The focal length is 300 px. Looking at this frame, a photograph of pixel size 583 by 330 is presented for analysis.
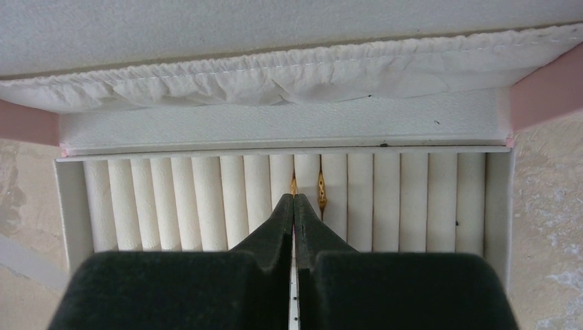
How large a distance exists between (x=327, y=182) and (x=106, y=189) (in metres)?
0.126

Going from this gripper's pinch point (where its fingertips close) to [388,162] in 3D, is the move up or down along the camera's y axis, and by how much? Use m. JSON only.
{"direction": "up", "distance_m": 0.019}

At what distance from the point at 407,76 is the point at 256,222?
10.4 centimetres

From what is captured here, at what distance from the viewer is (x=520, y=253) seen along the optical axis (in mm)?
206

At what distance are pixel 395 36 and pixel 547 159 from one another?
18.1cm

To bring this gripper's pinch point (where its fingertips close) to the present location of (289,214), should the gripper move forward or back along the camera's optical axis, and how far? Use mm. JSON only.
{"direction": "back", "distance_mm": 37}

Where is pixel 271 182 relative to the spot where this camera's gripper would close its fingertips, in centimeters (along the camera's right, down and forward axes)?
(-1.2, -0.8, 0.9)

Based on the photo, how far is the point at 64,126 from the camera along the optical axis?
156 millimetres

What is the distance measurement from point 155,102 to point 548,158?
0.782 ft

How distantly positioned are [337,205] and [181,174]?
87mm

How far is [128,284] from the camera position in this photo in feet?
0.105

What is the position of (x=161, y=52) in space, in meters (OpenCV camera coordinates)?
(-0.041, -0.036, 0.090)

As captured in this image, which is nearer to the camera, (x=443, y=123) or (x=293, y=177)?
(x=443, y=123)

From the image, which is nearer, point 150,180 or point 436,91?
point 436,91

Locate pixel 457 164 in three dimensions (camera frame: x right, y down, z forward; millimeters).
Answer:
(77, -3, 142)

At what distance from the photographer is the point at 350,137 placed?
0.135 m

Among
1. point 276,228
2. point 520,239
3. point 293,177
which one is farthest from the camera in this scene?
point 520,239

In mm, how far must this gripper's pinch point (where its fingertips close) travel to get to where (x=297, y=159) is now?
21

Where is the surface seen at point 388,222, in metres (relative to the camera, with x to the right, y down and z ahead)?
(0.046, 0.026, 0.150)

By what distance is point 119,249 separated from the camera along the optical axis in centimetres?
17.6

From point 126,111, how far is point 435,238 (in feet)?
0.549

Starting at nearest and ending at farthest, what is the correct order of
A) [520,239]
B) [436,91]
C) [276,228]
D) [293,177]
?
[276,228] → [436,91] → [293,177] → [520,239]

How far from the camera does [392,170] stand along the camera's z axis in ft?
0.480

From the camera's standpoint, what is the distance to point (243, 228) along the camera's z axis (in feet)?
0.537

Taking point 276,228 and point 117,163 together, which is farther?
point 117,163

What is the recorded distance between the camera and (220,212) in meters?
0.165

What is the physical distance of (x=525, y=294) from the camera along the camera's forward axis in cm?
21.0
